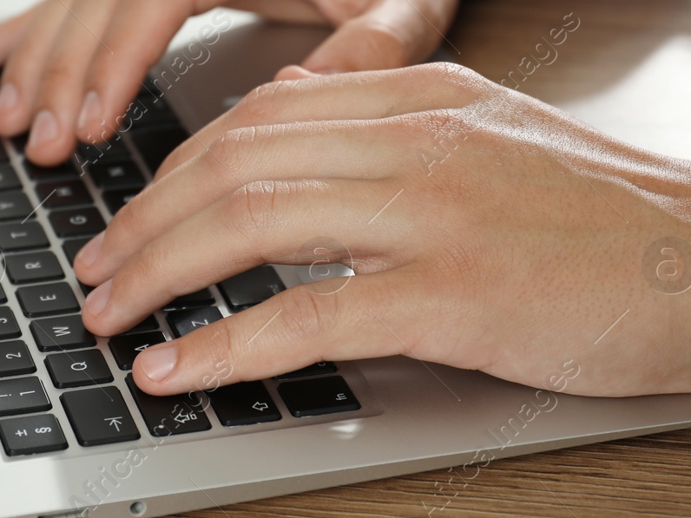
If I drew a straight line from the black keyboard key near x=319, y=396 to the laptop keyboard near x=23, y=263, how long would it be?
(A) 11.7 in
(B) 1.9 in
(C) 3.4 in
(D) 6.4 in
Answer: C
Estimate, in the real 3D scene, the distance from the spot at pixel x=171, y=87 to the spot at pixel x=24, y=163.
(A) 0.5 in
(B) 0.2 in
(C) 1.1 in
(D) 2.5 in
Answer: D
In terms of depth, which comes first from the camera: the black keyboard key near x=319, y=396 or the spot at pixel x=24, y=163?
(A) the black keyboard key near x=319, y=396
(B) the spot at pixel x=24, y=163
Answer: A
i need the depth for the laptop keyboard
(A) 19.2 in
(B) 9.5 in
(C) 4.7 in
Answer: A
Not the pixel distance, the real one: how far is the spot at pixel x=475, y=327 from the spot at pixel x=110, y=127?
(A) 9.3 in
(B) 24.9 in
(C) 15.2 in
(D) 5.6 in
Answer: D
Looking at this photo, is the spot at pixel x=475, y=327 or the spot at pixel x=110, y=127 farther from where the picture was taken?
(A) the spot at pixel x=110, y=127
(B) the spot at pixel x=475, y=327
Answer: A
